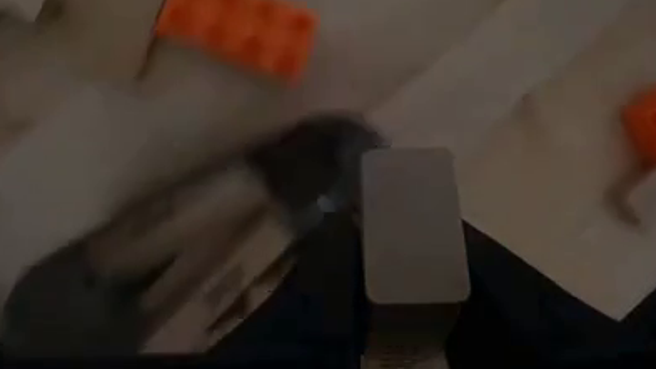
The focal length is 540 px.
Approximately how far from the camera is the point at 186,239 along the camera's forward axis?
0.724ft

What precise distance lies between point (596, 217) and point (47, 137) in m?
0.291

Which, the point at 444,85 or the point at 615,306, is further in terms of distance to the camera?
the point at 615,306

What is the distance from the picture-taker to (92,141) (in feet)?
0.817

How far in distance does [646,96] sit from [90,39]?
288 millimetres

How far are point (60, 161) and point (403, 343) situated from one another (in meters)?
0.210

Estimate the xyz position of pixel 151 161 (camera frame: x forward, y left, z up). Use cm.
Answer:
(25.6, 8.2, 1.1)

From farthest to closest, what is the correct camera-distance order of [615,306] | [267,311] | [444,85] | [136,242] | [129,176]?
[615,306] → [444,85] → [129,176] → [136,242] → [267,311]

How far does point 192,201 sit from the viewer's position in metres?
0.220

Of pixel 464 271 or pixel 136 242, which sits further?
pixel 136 242

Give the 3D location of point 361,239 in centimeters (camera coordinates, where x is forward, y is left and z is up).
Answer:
(8.8, -0.5, -0.9)

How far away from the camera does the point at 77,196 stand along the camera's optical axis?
25.3 cm

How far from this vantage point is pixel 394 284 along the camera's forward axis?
0.077 meters

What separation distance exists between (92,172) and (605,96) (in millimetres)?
271

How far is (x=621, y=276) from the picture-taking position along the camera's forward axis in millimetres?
319

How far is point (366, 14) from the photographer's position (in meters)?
0.260

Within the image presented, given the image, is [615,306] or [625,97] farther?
[615,306]

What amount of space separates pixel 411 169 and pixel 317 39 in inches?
7.34

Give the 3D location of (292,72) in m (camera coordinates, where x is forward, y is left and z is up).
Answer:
(0.238, 0.015, 0.050)

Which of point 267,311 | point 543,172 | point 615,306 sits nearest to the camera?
point 267,311

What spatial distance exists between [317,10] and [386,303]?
0.206 m

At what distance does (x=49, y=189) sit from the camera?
25.0 centimetres

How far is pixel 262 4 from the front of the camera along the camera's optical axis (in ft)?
0.761
